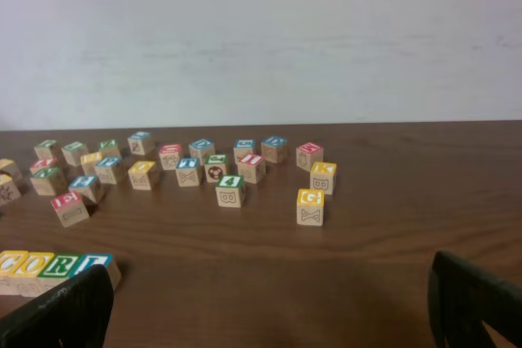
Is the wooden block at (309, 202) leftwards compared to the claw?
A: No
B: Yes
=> A
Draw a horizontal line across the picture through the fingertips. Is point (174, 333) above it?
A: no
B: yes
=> A
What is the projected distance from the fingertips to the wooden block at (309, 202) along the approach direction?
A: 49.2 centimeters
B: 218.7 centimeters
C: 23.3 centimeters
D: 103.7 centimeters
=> C
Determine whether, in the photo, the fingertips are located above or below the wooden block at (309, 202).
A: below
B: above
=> A
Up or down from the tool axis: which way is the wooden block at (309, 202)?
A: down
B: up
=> A
